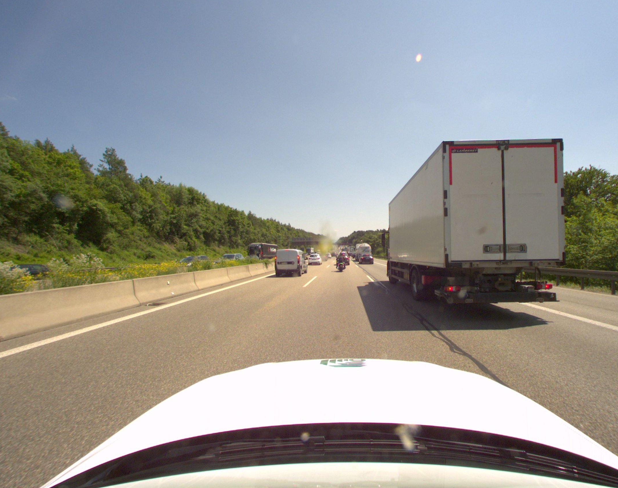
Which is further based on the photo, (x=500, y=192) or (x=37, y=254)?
(x=37, y=254)

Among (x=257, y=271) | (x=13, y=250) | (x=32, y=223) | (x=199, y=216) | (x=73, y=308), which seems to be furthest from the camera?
(x=199, y=216)

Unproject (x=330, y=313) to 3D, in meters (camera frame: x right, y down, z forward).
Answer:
(0.58, 1.75, 6.98)

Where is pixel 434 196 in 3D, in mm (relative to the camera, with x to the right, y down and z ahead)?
(3043, -1121, 6435)

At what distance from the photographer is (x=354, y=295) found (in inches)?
391

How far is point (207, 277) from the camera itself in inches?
549

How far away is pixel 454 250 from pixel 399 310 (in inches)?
92.7

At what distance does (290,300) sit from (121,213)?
47.9 m

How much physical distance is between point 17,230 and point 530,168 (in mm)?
44549

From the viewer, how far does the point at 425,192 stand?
7.24 m

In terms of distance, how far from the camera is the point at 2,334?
5.78m

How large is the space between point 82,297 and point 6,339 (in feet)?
6.12

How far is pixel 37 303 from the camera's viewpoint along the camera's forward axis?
6.56 metres

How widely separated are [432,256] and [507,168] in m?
2.47

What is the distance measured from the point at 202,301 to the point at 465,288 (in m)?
7.97

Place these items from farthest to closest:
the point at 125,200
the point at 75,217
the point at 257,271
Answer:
the point at 125,200
the point at 75,217
the point at 257,271

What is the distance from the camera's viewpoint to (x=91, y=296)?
780cm

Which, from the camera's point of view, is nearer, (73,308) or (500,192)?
(500,192)

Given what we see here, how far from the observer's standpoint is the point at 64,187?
3754cm

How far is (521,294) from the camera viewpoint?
17.9 feet

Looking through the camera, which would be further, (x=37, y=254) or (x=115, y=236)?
(x=115, y=236)

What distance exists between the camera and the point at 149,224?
5563 centimetres

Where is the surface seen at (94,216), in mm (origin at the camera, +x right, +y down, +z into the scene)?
(-29663, -3672, 43072)
